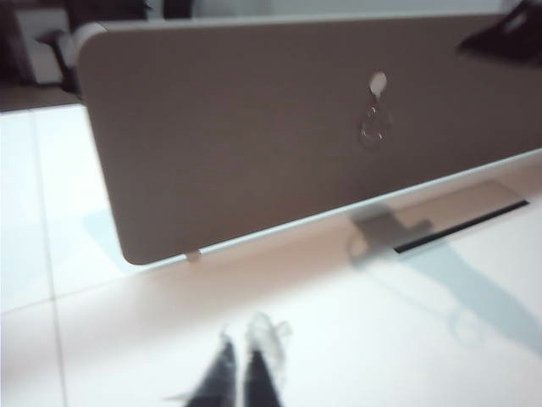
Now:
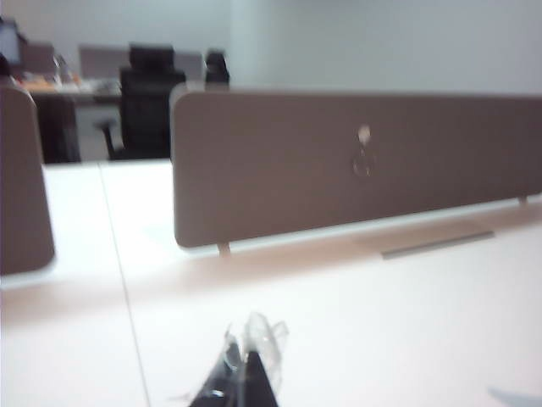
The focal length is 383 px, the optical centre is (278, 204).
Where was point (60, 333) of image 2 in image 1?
out of view
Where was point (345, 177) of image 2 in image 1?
[350, 147]
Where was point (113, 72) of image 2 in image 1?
out of view
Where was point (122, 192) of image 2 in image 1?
[60, 158]
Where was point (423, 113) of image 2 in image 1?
[459, 51]
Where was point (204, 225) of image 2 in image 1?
[159, 231]
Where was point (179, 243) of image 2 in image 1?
[126, 258]
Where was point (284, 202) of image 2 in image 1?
[268, 189]
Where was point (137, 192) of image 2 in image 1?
[80, 156]
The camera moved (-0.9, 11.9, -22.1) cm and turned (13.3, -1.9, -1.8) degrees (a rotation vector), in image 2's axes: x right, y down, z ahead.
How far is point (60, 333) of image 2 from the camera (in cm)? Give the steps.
Same point in image 1: out of view, so can't triangulate
Estimated depth ≈ 55.6 cm
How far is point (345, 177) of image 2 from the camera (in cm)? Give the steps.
Same point in image 1: (350, 147)
Lens distortion: small
Corrected for the turn = (350, 147) rotated by (-13.3, 1.9, 1.8) degrees = (363, 239)
Shift in y = 239 − 177 = 62 px
Pixels from centre = 239 − 204 = 35 px
Depth = (focal length × move down − pixels from centre × move ahead) ÷ shift = (383 × 11.9 − 35 × (-22.1)) ÷ 62 = (4557.7 − (-773.5)) ÷ 62 = 5331.2 ÷ 62 = 86.0 cm
